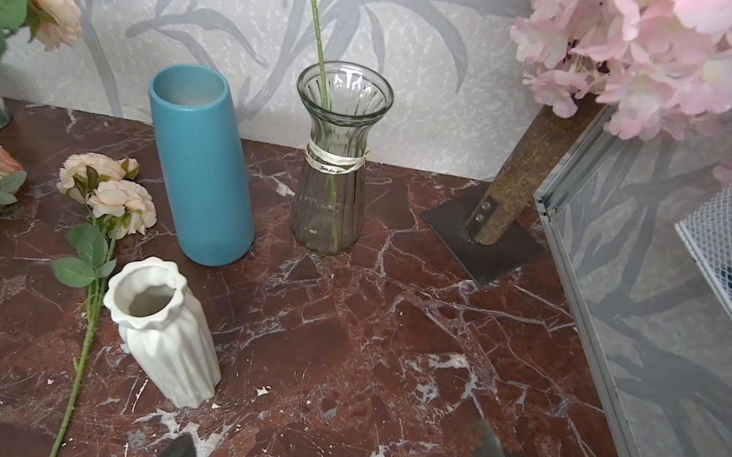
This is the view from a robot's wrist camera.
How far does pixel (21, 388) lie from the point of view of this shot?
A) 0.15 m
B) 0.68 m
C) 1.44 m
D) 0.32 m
D
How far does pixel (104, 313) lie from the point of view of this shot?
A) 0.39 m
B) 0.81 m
A
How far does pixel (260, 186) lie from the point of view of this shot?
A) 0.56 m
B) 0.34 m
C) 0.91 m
A
